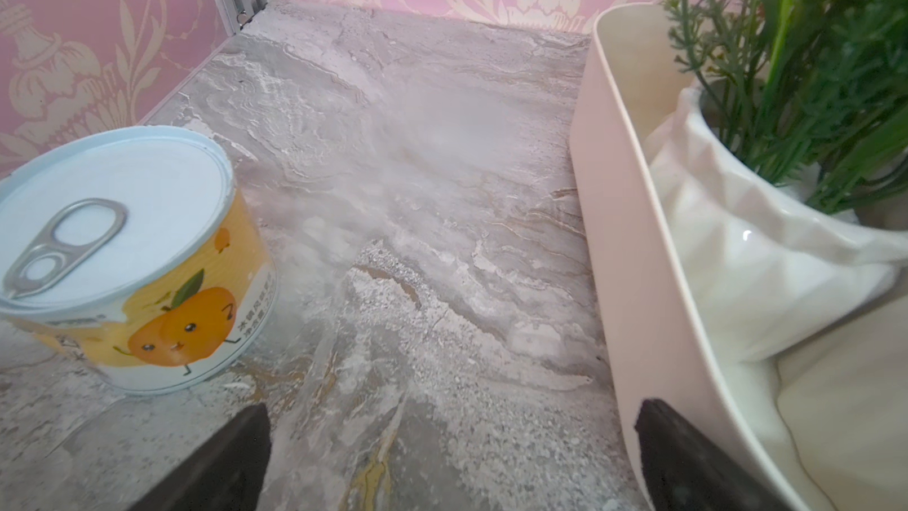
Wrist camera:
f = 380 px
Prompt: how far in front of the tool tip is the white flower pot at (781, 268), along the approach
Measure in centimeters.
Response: 3.4cm forward.

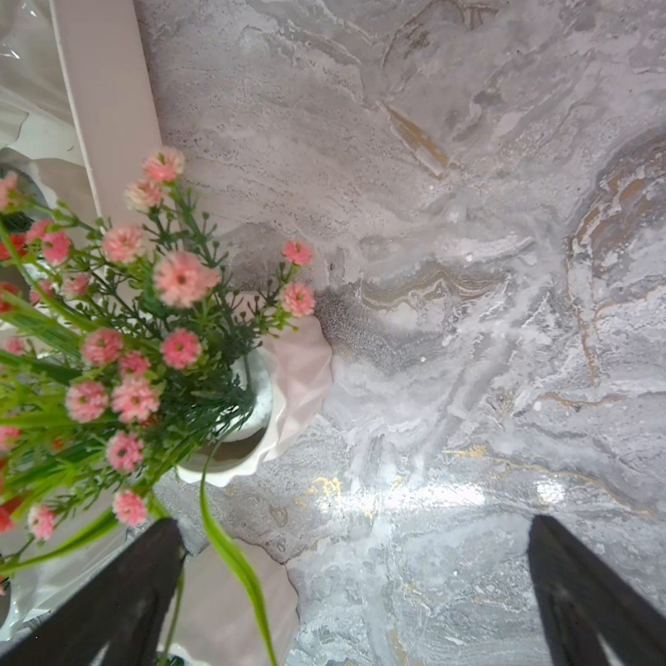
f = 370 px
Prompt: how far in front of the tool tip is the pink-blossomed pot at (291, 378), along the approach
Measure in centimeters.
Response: 9.0cm forward.

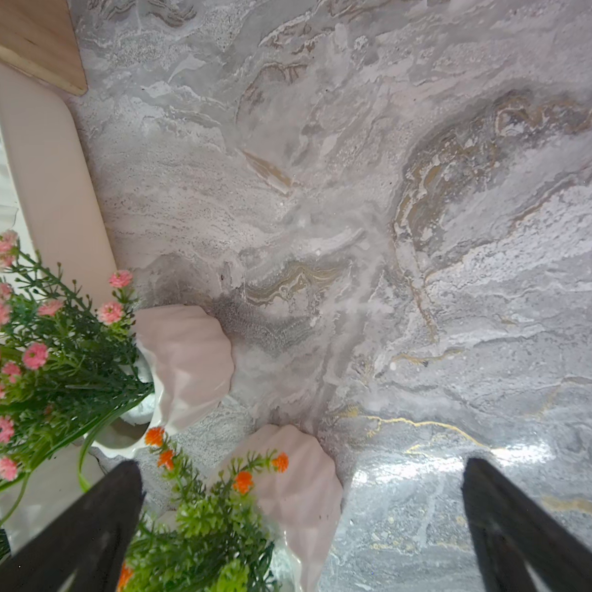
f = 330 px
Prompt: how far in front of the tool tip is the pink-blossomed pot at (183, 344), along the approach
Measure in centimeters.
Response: 12.3cm forward.

